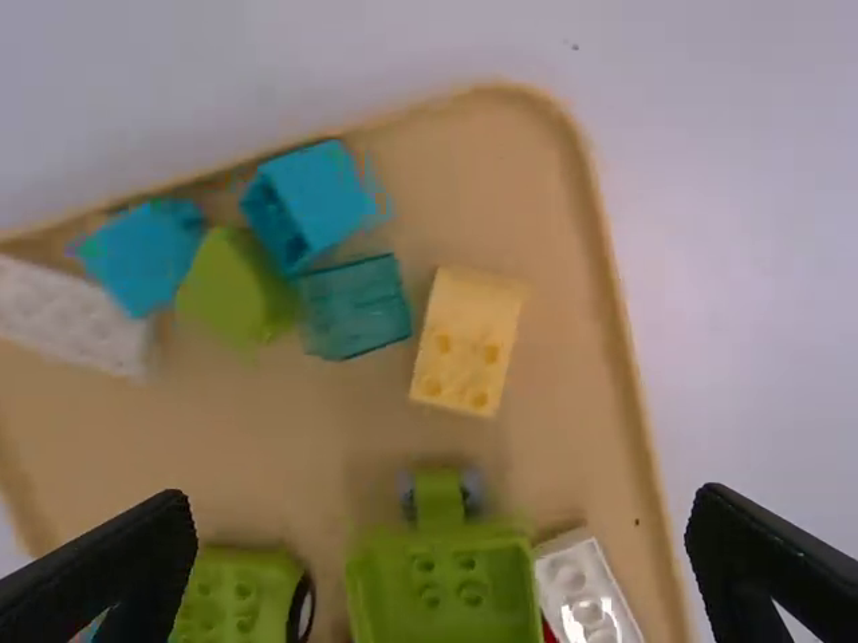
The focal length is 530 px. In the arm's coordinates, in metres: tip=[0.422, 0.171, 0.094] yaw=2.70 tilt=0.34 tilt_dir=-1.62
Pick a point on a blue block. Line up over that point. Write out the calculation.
Blue block: at (355, 307)
Where the gripper would land: (478, 385)
Error right in the image: about -0.044 m
Error up in the image: about 0.028 m
Image right, in the arm's axes = (cos(yaw), sin(yaw)) = (cos(2.70), sin(2.70)) = (-0.904, 0.427)
Image up, in the arm's axes = (-sin(yaw), cos(yaw)) = (-0.427, -0.904)
Move = error right * image right + error up * image up = -0.044 * (-0.904, 0.427) + 0.028 * (-0.427, -0.904) = (0.028, -0.044) m
Goal = tip + move = (0.422, 0.171) + (0.028, -0.044) = (0.450, 0.127) m
Distance to move = sqrt(0.028^2 + (-0.044)^2) = 0.052 m
Lined up to begin with (within 0.02 m)? 0.052 >= 0.02, so no
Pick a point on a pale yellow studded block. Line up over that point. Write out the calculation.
Pale yellow studded block: at (475, 307)
Where the gripper would land: (478, 385)
Error right in the image: about -0.001 m
Error up in the image: about 0.027 m
Image right, in the arm's axes = (cos(yaw), sin(yaw)) = (cos(2.70), sin(2.70)) = (-0.904, 0.427)
Image up, in the arm's axes = (-sin(yaw), cos(yaw)) = (-0.427, -0.904)
Move = error right * image right + error up * image up = -0.001 * (-0.904, 0.427) + 0.027 * (-0.427, -0.904) = (-0.011, -0.025) m
Goal = tip + move = (0.422, 0.171) + (-0.011, -0.025) = (0.411, 0.146) m
Distance to move = sqrt((-0.011)^2 + (-0.025)^2) = 0.027 m
Lined up to begin with (within 0.02 m)? 0.027 >= 0.02, so no
